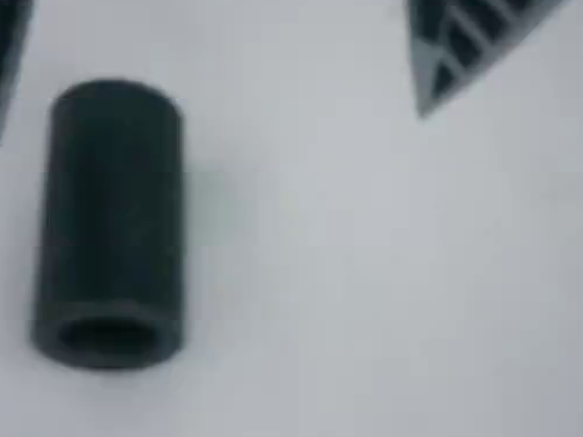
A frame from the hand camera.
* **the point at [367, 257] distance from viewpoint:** 17 centimeters
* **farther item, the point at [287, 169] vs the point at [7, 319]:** The point at [7, 319]
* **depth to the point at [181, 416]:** 22 centimeters
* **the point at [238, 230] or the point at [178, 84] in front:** The point at [178, 84]
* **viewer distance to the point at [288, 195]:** 16 centimeters
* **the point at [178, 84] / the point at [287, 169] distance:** 4 centimeters
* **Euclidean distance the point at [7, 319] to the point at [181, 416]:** 8 centimeters
